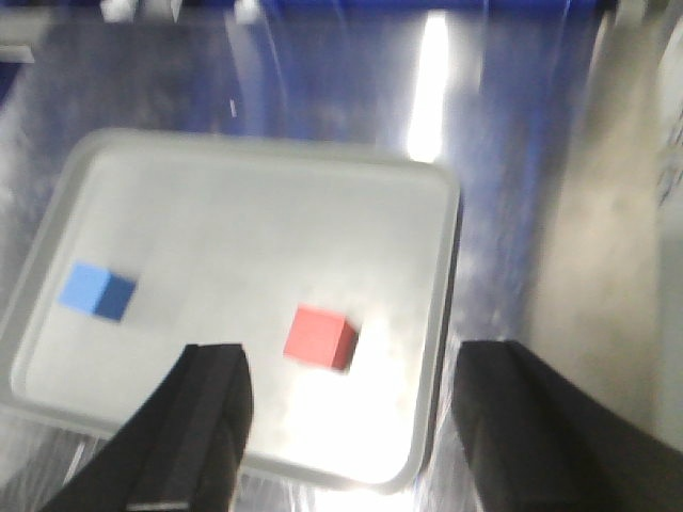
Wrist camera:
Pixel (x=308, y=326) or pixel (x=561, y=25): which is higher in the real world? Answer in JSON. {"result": "pixel (x=308, y=326)"}
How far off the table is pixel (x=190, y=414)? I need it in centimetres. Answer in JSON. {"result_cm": 28.3}
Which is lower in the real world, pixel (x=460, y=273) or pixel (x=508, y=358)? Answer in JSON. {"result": "pixel (x=460, y=273)"}
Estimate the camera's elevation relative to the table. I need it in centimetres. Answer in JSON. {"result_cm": 37.2}
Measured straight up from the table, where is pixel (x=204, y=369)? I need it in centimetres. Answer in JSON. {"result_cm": 27.3}
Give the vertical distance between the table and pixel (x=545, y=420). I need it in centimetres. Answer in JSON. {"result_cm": 27.2}
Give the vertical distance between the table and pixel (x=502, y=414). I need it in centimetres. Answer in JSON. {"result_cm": 27.0}
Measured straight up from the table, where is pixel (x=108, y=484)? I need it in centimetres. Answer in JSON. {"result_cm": 29.9}
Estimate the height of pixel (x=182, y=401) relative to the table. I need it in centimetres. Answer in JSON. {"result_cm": 28.0}
